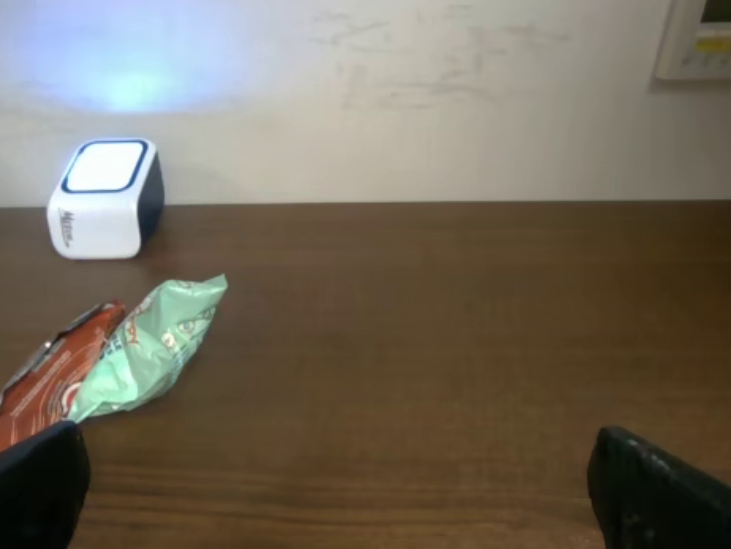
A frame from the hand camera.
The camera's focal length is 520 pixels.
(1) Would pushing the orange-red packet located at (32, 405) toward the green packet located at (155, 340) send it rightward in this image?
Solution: yes
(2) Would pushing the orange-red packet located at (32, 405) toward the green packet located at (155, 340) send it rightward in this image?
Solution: yes
